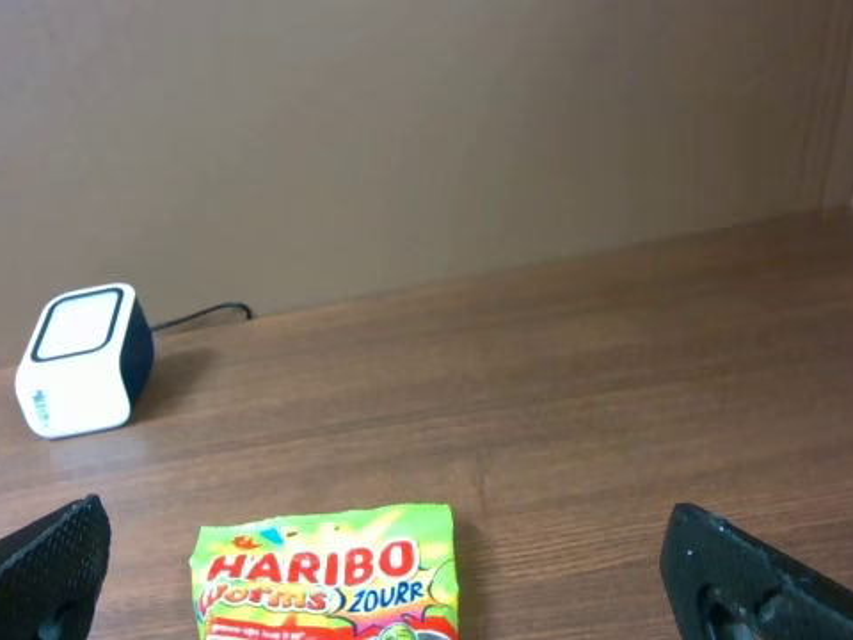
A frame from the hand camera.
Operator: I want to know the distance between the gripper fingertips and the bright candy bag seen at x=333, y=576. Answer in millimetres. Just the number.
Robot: 209
